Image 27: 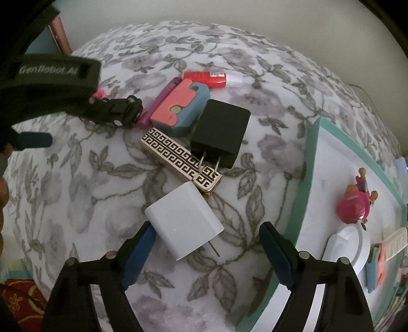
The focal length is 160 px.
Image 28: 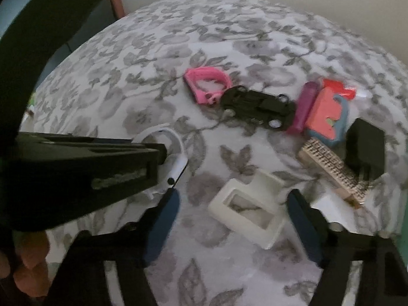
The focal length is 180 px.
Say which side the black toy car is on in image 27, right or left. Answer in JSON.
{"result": "left"}

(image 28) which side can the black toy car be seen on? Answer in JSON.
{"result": "right"}

